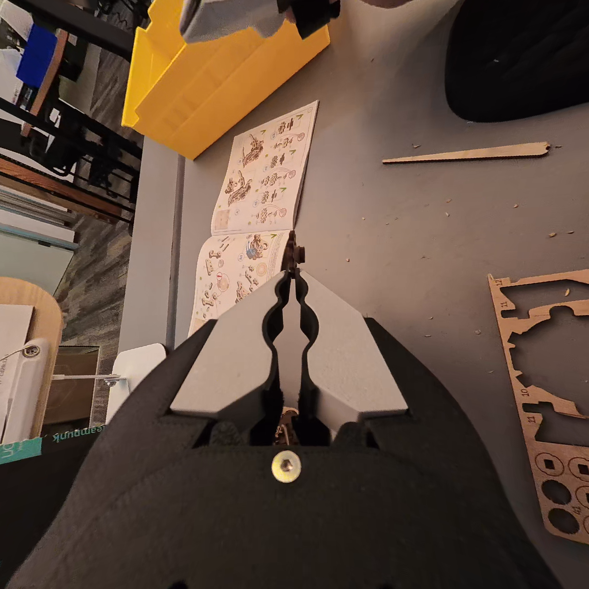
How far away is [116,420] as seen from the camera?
6.2 cm

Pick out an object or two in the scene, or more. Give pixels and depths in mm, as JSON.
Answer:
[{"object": "open instruction booklet", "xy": [264, 178], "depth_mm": 303}, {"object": "grey table", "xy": [398, 223], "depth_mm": 200}]

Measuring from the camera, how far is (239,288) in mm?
284

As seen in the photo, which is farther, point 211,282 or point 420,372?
point 211,282

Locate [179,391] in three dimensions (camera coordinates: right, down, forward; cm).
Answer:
(-3.2, 2.7, 6.9)

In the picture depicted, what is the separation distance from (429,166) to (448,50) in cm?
9.2

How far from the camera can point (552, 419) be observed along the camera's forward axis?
0.431 ft

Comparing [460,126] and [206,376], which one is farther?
[460,126]

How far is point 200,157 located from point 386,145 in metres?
0.320

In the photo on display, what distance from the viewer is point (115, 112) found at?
11.416 ft

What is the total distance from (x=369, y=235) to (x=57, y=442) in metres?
0.302

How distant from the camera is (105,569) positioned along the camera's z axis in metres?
0.039

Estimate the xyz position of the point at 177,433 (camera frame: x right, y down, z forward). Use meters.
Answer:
(-0.028, 0.033, 0.060)

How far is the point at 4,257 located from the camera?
3.011 meters

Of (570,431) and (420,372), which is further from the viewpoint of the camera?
(570,431)

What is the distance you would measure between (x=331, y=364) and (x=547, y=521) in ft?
0.503

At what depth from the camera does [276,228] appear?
10.82 inches

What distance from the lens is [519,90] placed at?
0.156 m
